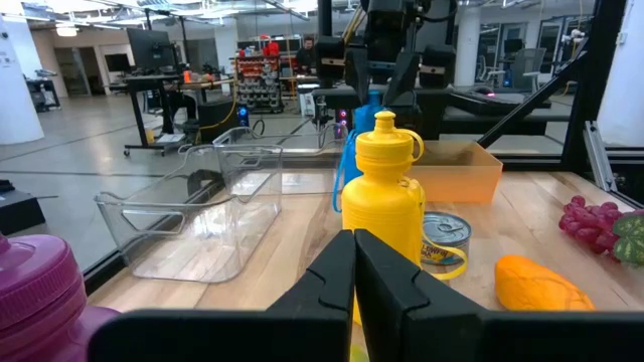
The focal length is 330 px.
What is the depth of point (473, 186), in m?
0.550
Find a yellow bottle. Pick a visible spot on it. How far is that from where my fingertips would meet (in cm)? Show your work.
Where the fingertips would meet: at (355, 241), depth: about 11.0 cm
Yellow bottle: at (382, 201), depth: about 25.9 cm
Forward = object depth - fingertip depth = 25.9 - 11.0 = 14.9 cm
Right of the fingertips: about 3.6 cm
Down from the fingertips: about -0.5 cm
Straight-line distance = sqrt(forward^2 + right^2 + down^2) = sqrt(14.9^2 + 3.6^2 + (-0.5)^2) = 15.3 cm
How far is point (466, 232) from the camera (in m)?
0.403
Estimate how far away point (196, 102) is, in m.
4.688
